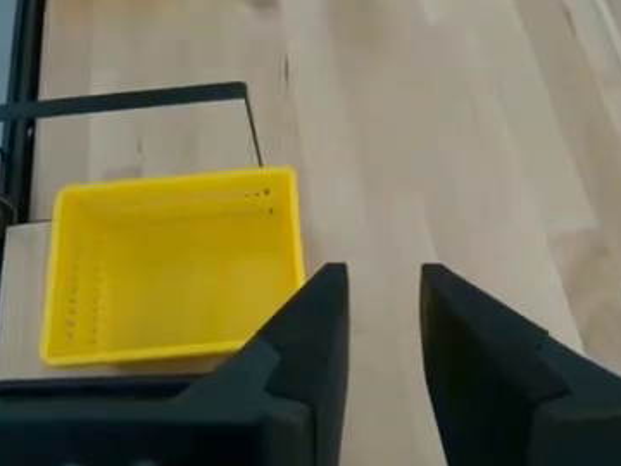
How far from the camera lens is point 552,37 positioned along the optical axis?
0.530 metres

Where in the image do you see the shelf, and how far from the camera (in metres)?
(18,299), 0.391 metres

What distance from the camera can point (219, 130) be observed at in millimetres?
496

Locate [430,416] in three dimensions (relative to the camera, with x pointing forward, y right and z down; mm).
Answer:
(398, 86, 132)

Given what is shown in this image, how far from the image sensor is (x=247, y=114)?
0.484m

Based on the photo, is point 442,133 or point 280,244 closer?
point 280,244

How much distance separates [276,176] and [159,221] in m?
0.093

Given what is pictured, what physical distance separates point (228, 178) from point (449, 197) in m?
0.205

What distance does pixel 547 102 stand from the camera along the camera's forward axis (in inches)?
19.71

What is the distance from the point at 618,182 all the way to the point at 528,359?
468mm

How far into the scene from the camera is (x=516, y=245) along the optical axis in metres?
0.447

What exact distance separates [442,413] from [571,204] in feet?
1.387

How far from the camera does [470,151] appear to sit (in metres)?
0.482

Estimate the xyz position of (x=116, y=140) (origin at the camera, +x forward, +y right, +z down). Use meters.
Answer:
(0.494, -0.173, -0.083)

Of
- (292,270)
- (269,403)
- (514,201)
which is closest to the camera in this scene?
(269,403)

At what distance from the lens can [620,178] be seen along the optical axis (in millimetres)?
469

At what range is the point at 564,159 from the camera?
1.567 ft

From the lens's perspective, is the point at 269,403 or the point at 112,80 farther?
the point at 112,80
